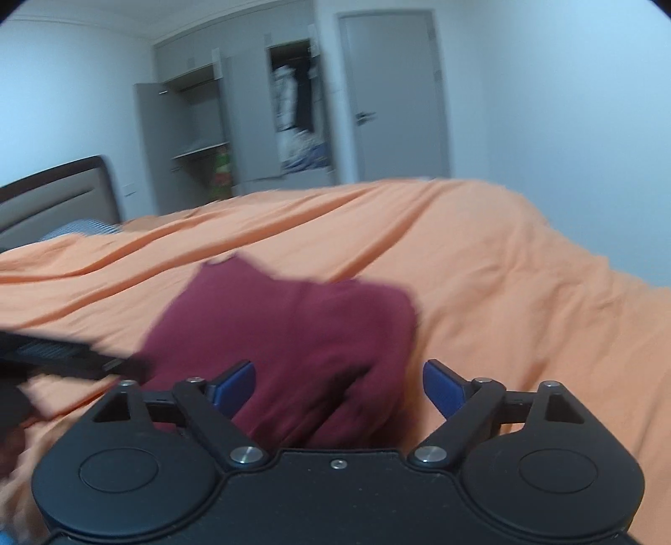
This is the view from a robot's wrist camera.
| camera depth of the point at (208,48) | 90.0 inches |
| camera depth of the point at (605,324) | 9.0 inches |
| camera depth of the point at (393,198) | 28.3 inches |
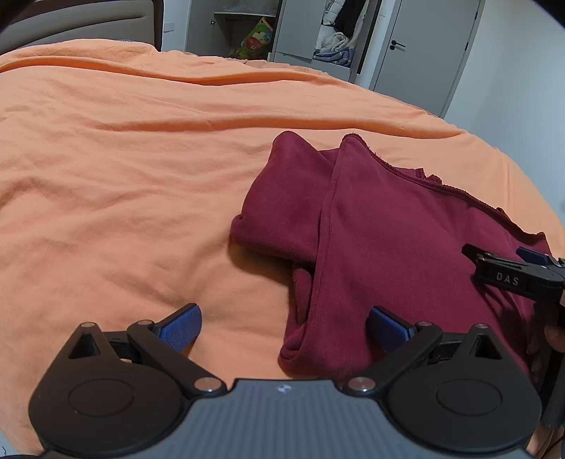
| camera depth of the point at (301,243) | 6.7 inches |
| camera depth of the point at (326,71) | 92.5 inches |
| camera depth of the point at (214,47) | 97.3 inches |
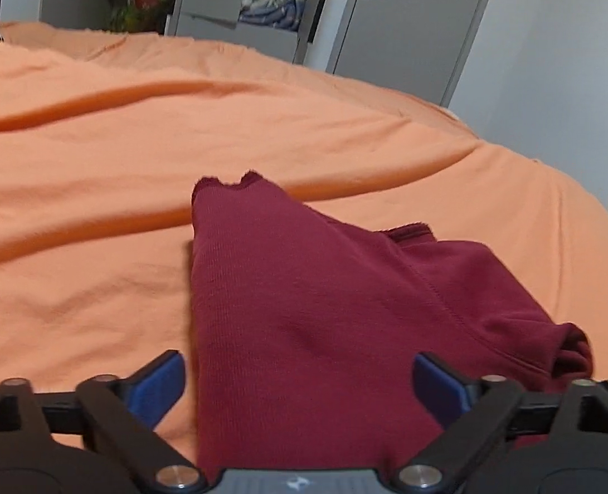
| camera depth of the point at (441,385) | 4.7 inches |
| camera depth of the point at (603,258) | 20.9 inches |
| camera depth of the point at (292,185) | 16.5 inches |
